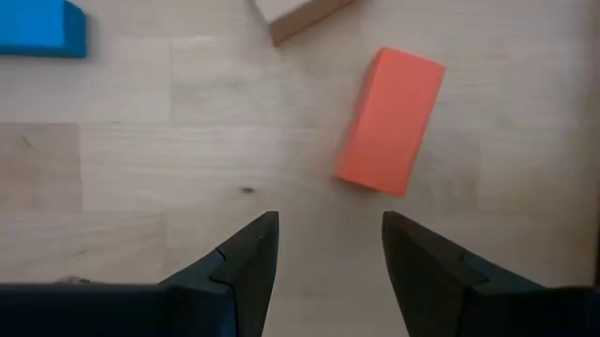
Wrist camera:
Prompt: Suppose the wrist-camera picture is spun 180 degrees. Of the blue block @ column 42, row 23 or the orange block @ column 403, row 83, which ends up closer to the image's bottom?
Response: the blue block

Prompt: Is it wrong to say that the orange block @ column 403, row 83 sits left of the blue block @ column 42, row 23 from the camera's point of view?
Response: yes

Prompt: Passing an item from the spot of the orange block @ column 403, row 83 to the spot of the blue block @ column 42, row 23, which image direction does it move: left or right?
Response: left

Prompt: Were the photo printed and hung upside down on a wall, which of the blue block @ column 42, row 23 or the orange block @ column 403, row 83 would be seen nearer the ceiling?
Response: the orange block

